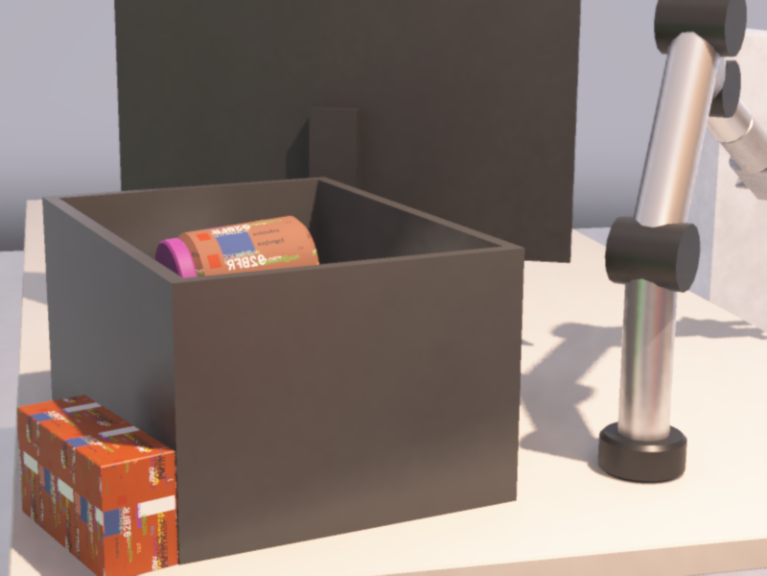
Operator: What's the spatial distance between the monitor located at (361, 104) and point (409, 434)? Use a full sentence.
Robot: The actual distance between the monitor located at (361, 104) and point (409, 434) is close to 56.5 cm.
Operator: From the camera, how far is the box located at (99, 486)? Use a full sentence.
Robot: The box located at (99, 486) lies at roughly 102.6 cm from the camera.
Operator: Estimate the distance that separates the box located at (99, 486) and point (651, 244). Use a full sentence.
Robot: The actual distance between the box located at (99, 486) and point (651, 244) is close to 50.3 cm.
Operator: Looking from the camera, how much further away is point (350, 100) than point (651, 244)? Use a full sentence.
Robot: The distance from the camera to point (350, 100) exceeds that to point (651, 244) by 39.9 cm.
Operator: Depth-wise, which is further back, point (453, 380) or the monitor located at (361, 104)? Use a full sentence.
Robot: As for point (453, 380) and the monitor located at (361, 104), the farther away is the monitor located at (361, 104).
Operator: What distance separates point (409, 434) from the camera? Tell me briefly.
Robot: From the lens, point (409, 434) is about 114.0 cm away.
Operator: how far away is point (487, 266) from the camera in this shot
Tell me briefly.
Robot: The scene depth at point (487, 266) is 113.9 cm.
Operator: At what distance from the camera does point (644, 489) appear? Tell me briefly.
Robot: Looking through the camera, point (644, 489) is about 123.2 cm away.
